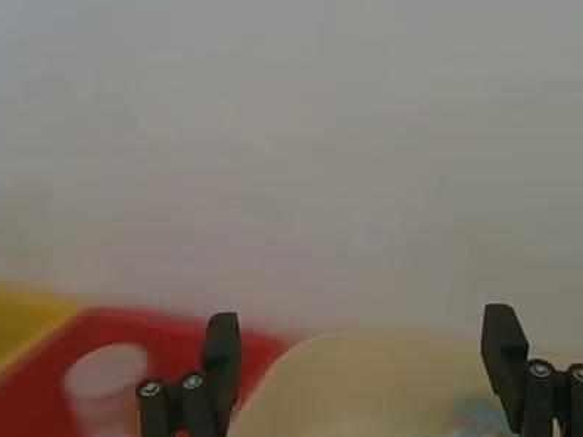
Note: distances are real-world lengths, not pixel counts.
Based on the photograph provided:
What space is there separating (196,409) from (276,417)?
24.7cm

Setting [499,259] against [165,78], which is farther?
[165,78]

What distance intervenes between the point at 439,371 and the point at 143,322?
0.223 metres

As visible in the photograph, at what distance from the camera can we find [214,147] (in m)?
0.407

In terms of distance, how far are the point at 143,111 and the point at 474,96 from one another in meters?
0.228

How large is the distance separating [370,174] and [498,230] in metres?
0.088

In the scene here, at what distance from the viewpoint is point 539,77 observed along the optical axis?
0.304 m

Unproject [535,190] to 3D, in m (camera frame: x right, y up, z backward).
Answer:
(0.145, 0.017, -0.333)

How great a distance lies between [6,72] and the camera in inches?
17.48

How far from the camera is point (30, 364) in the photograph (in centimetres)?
42.1

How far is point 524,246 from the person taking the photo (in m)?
0.352

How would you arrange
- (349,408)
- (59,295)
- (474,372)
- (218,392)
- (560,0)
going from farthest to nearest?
(59,295), (349,408), (474,372), (560,0), (218,392)

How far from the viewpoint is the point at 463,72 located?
32.0 cm

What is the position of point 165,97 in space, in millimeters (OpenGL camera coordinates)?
(-86, 83, -403)

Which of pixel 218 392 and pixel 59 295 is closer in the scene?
pixel 218 392

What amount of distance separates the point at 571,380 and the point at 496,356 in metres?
0.021

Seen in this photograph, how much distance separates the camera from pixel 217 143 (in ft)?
1.326

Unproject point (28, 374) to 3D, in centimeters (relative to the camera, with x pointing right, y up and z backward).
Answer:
(-18.2, -10.9, -42.0)

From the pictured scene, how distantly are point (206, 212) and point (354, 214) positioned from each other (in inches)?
4.48

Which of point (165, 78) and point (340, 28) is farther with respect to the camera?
point (165, 78)

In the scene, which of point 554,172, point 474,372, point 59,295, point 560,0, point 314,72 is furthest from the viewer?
point 59,295

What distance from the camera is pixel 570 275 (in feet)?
1.140

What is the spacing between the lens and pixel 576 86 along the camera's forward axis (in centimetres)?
29.8
